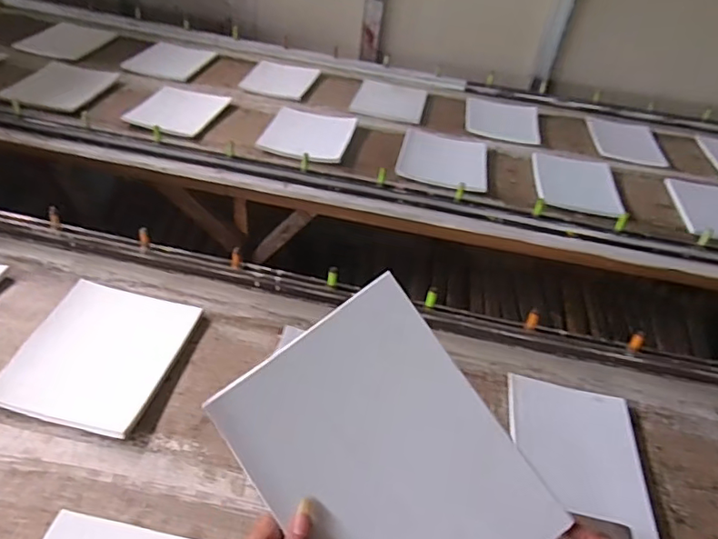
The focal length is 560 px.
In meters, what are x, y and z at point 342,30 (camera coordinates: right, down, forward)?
(-0.061, -0.871, 2.030)

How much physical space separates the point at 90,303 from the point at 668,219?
126.3 centimetres

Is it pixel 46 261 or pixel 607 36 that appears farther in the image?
pixel 607 36

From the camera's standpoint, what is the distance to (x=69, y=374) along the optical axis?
832 mm

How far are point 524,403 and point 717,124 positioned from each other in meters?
1.335

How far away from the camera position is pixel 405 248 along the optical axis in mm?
1717

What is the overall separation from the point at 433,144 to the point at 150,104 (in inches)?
29.25

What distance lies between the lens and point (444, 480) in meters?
0.505

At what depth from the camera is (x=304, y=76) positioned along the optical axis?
168.6 cm

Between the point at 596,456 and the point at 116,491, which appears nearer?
the point at 116,491

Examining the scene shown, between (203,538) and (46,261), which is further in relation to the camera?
(46,261)

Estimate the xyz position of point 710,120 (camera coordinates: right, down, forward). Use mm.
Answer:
(1074, -456, 1713)

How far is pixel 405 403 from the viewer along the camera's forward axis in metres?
0.523

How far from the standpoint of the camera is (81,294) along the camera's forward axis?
94.7 cm

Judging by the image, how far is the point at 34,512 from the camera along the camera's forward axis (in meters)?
0.687

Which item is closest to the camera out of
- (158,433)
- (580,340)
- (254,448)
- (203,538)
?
(254,448)

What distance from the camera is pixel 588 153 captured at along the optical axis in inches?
60.59

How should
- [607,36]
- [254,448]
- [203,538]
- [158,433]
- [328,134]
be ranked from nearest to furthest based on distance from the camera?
1. [254,448]
2. [203,538]
3. [158,433]
4. [328,134]
5. [607,36]

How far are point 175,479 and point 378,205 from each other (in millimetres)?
759

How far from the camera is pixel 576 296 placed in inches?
64.30

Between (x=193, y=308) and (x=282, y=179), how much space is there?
445 mm

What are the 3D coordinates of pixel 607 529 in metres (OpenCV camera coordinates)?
(0.312, 0.327, 0.700)

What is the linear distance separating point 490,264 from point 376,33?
96.4cm
